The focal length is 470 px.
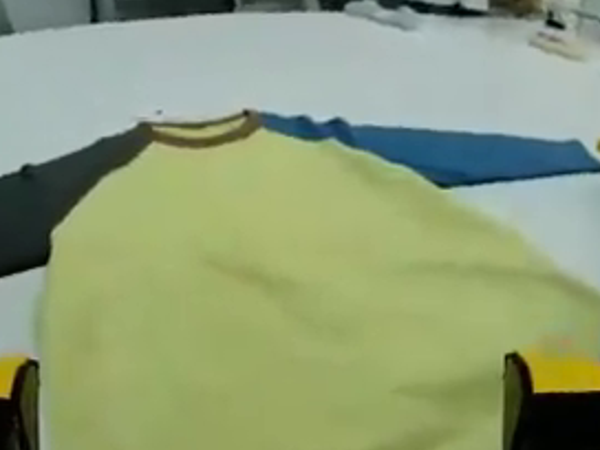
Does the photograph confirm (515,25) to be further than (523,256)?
Yes

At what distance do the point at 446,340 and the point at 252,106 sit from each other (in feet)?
1.277

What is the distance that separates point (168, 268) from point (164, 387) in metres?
0.096

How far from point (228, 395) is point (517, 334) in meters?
0.177

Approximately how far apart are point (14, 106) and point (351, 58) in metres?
0.565

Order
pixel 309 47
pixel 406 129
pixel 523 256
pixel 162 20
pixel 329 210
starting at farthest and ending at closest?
pixel 162 20, pixel 309 47, pixel 406 129, pixel 329 210, pixel 523 256

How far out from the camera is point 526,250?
0.332m

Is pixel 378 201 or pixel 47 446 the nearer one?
pixel 47 446

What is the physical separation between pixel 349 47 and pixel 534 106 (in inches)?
15.03

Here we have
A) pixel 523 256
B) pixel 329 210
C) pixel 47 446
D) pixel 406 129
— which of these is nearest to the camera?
pixel 47 446

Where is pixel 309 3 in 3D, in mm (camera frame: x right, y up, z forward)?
(41, 749, 1472)

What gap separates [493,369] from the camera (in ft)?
0.809

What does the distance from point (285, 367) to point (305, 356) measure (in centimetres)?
1.4

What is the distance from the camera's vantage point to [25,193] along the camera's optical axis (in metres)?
0.351

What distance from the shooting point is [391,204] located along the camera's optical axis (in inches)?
15.40

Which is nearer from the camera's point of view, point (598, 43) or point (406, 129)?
point (406, 129)

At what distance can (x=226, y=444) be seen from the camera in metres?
0.201

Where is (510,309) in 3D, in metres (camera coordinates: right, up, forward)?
(0.139, -0.060, 0.286)

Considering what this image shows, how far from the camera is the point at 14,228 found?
0.309 m

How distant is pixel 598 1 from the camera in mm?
3999

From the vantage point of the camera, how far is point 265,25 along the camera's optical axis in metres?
0.985

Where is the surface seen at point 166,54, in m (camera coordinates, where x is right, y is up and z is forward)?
(-0.226, 0.286, 0.735)

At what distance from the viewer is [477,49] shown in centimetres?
99.6
